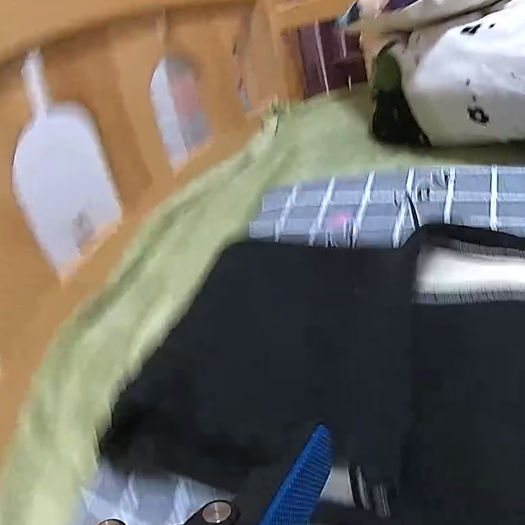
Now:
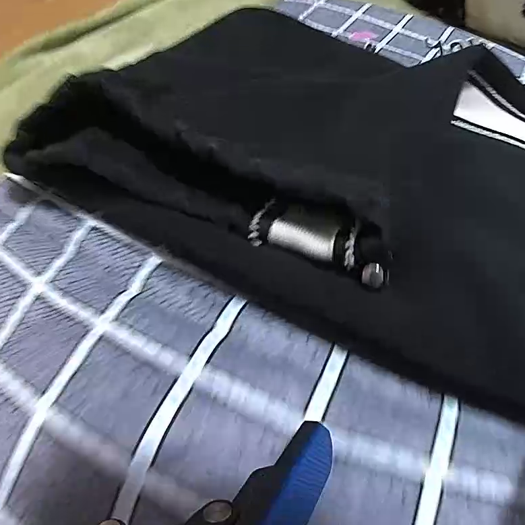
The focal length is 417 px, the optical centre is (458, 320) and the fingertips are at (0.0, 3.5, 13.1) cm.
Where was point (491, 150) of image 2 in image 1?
[471, 313]
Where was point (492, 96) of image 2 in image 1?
[457, 250]
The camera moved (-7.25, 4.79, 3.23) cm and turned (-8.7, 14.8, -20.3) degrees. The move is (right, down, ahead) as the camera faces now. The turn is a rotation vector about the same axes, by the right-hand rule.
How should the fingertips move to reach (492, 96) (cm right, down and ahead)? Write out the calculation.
Match in image 1: (457, 250)
Lens distortion: large, but it has little effect on this depth
With the camera's turn undone = (457, 250) rotated by (8.7, -14.8, 20.3) degrees = (385, 165)
Shift in x = 385 - 492 = -107 px
Pixels from centre = 385 - 458 = -73 px
Depth = (focal length × move right - pixels from centre × move ahead) / shift = (417 × (-7.25) - (-73) × 3.23) / (-107) = (-3023.25 - (-235.79)) / (-107) = -2787.46 / (-107) = 26.1 cm
Right of the camera ≈ 2.3 cm
Down from the camera ≈ -15.7 cm
From the fingertips = (right, down, depth) - fingertips = (2.3, -15.7, 26.1) - (0.0, 3.5, 13.1) = (2.3, -19.2, 13.0) cm
Is that point where the fingertips would close? no
